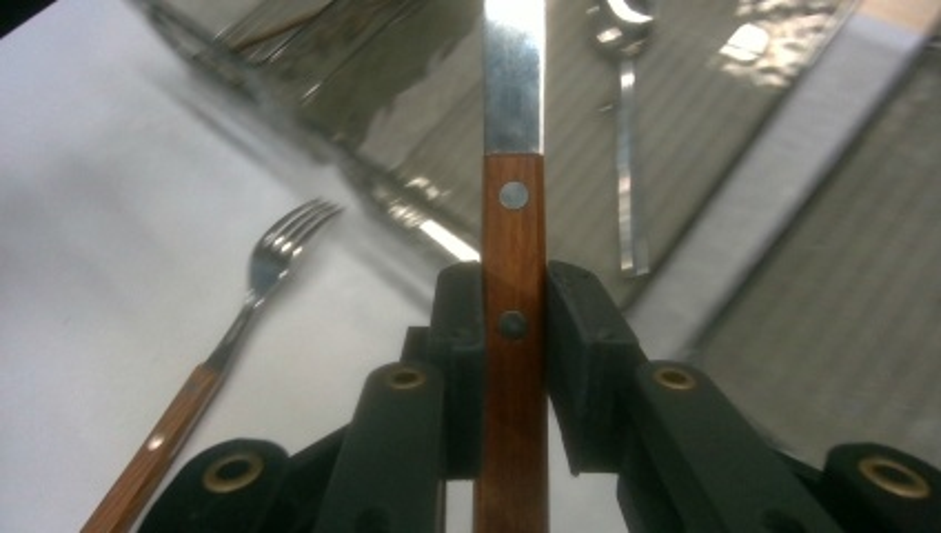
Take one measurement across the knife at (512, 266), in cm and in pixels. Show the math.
Physical size ≈ 1.1 cm
Opposite edges: (482, 266), (544, 266)
Apparent size = 544 - 482 = 62 px
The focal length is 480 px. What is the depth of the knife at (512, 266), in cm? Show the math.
Distance = focal length * physical size / apparent size = 480 * 1.1 / 62 = 8.5 cm
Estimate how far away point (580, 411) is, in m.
0.07
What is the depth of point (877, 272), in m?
0.21
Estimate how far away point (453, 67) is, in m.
0.29
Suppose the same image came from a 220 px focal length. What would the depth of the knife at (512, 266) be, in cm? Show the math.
Distance = focal length * physical size / apparent size = 220 * 1.1 / 62 = 3.9 cm
